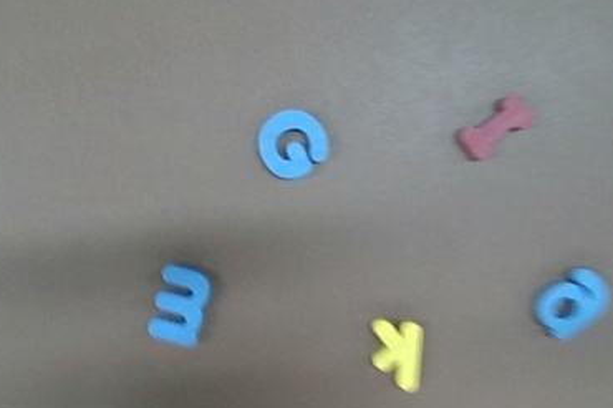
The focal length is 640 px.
Estimate the blue letter at pixel (290, 165)'s real width, not how big it looks in the image. Measure in inches.
around 1.3 inches

Report the depth value at the blue letter at pixel (290, 165). Measure in inches.
around 12.3 inches

